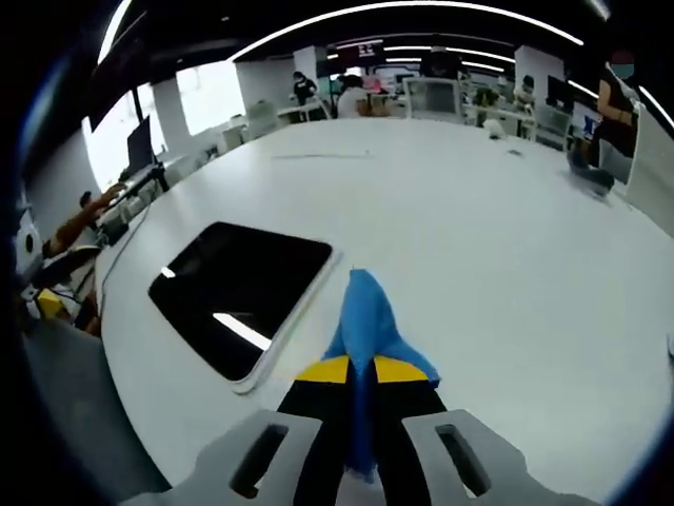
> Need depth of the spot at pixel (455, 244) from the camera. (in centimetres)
Looks like 21.1 centimetres.
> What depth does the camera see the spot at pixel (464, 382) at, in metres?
I'd say 0.115 metres.
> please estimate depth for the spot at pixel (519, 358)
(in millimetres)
Roughly 115 millimetres.
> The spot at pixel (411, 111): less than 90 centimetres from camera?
Nope.
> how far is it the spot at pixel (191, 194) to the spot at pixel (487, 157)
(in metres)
Somewhere around 0.749 metres.
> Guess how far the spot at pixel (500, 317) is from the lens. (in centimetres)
About 14.3 centimetres from the camera.
